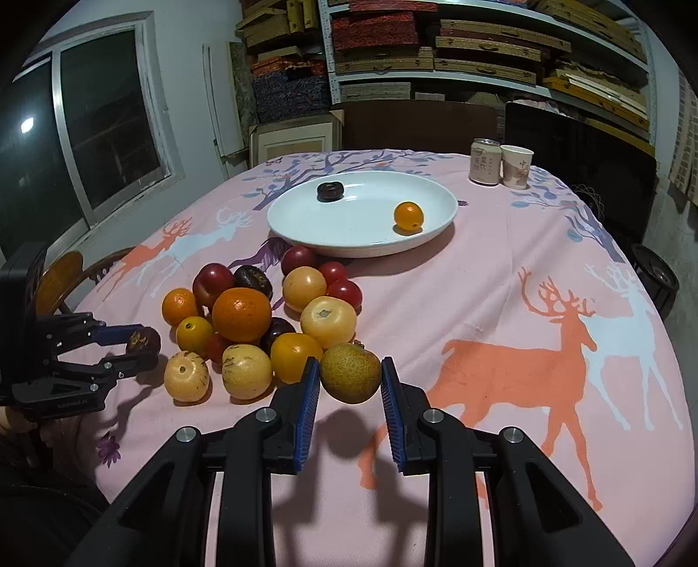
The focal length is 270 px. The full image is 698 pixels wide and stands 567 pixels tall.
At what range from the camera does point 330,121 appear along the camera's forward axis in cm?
125.3

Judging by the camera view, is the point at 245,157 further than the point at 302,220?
Yes

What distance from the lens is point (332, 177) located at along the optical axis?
433 mm

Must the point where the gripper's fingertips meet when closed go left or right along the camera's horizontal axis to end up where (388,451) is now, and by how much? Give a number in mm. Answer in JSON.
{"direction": "right", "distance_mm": 22}

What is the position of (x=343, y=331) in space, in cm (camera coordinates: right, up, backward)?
(-0.6, -2.5, -19.6)

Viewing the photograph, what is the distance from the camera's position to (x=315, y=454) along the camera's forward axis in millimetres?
146

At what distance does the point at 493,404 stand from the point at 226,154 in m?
1.813

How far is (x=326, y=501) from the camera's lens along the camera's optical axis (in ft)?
0.404

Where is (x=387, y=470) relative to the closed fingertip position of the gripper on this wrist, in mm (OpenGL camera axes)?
(21, -67, -7)

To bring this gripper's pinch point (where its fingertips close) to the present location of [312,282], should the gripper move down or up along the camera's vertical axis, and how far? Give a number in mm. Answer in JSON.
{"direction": "up", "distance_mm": 49}

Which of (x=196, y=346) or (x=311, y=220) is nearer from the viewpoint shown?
(x=196, y=346)

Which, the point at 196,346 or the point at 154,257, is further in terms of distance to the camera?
the point at 154,257

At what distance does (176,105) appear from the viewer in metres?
0.948

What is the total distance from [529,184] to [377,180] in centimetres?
34.8

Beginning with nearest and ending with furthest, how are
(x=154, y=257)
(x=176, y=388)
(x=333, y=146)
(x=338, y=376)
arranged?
(x=338, y=376)
(x=176, y=388)
(x=154, y=257)
(x=333, y=146)

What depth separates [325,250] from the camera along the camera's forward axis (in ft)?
0.873

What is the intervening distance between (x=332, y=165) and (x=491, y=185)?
0.378m

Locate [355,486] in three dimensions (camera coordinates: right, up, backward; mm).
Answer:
(3, -111, -129)

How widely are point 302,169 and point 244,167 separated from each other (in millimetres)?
1288

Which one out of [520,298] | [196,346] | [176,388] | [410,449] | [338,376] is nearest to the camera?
[410,449]

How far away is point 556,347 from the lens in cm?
17.9

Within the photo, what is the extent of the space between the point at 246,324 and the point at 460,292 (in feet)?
0.613

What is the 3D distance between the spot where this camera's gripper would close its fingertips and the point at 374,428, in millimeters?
55

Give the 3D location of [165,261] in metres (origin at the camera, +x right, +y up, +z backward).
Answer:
(-0.298, 0.058, -0.353)

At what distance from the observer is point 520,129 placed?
2.912 feet

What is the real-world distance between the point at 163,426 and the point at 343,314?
0.567ft

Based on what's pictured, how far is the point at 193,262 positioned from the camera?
338 millimetres
